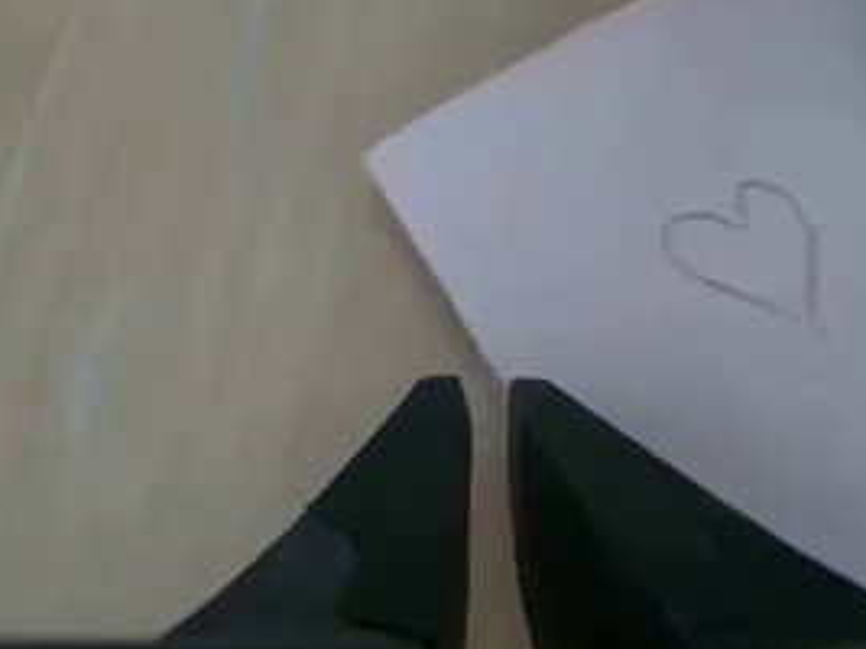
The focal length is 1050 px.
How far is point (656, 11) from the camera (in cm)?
13.2
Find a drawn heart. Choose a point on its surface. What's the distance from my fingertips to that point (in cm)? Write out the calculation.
Where the fingertips would meet: pixel (491, 430), depth ~ 11.0 cm
Drawn heart: pixel (744, 251), depth ~ 11.7 cm
Forward = object depth - fingertip depth = 11.7 - 11.0 = 0.7 cm
Right of the fingertips ~ 2.9 cm
Down from the fingertips ~ -1.9 cm
Total distance = sqrt(forward**2 + right**2 + down**2) = sqrt(0.7**2 + 2.9**2 + (-1.9)**2) = 3.5 cm
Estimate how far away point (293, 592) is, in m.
0.06
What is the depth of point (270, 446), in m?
0.12
